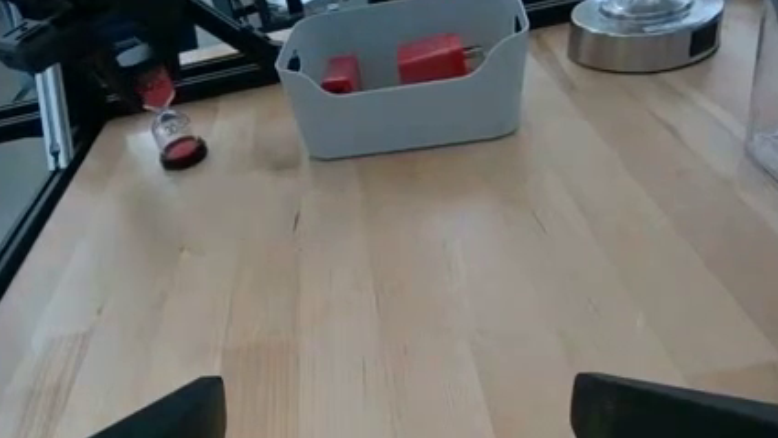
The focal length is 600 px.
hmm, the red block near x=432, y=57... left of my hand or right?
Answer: Right
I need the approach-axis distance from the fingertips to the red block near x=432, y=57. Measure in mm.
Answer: 430 mm
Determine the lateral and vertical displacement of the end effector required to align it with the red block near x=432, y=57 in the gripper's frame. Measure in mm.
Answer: Right: 56 mm and up: 73 mm
